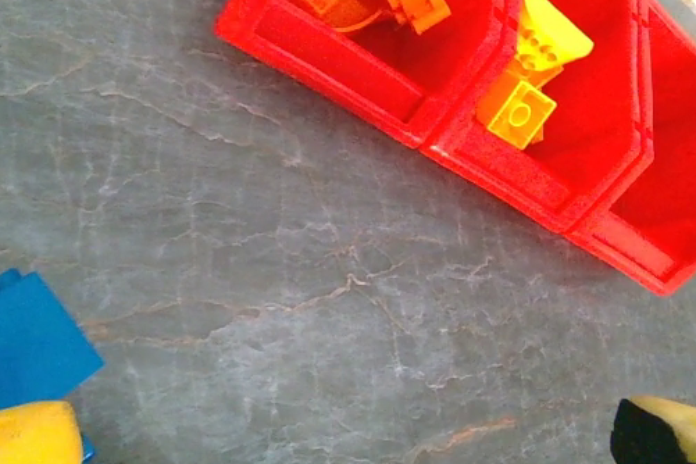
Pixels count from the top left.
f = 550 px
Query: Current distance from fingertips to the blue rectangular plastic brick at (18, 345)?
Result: Around 12.3 centimetres.
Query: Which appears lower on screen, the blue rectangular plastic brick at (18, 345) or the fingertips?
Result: The fingertips.
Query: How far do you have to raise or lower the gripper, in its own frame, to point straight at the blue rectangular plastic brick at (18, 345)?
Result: Down: 3.4 centimetres.
